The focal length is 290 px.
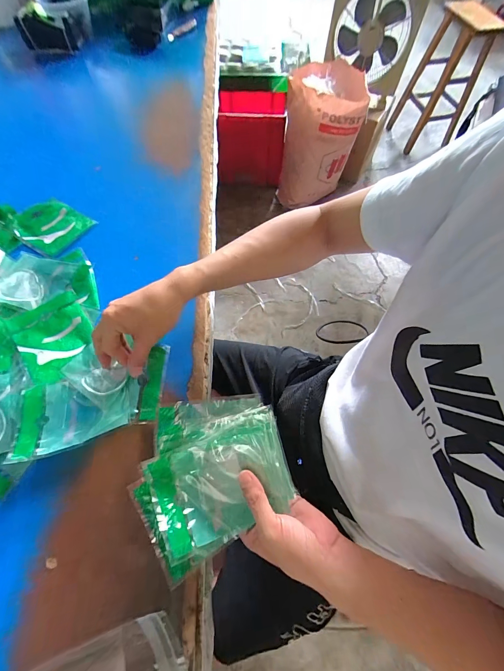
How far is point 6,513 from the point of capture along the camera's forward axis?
1.115 feet

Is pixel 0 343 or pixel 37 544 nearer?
pixel 37 544

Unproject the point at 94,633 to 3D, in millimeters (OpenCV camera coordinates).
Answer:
(-150, 284, 275)

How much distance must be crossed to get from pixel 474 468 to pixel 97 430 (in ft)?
1.256

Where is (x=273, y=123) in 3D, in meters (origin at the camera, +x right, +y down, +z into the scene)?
(0.100, -0.987, 1.347)

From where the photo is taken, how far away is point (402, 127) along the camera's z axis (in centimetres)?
173.6

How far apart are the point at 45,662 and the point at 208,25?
150.9 centimetres

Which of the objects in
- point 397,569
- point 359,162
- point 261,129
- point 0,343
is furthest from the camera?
point 359,162

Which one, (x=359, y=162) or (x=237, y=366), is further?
(x=359, y=162)

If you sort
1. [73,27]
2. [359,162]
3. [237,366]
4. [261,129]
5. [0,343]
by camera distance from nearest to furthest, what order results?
[0,343]
[237,366]
[73,27]
[261,129]
[359,162]

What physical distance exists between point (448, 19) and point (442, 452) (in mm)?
1879

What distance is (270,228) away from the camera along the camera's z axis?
1.282 feet

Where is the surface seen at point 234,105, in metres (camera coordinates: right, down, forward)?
(-0.078, -1.029, 1.290)

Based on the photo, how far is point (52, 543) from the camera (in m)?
0.329

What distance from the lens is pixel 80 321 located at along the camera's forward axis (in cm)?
44.0

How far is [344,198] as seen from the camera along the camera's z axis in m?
0.381

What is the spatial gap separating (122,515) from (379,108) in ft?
5.797

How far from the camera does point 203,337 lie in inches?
17.57

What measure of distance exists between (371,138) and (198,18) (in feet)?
3.018

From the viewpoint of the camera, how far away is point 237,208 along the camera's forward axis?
1.577 meters

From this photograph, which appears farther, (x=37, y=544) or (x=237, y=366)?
(x=237, y=366)

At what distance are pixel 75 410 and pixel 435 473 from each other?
415 millimetres

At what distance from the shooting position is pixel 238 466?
1.041 feet
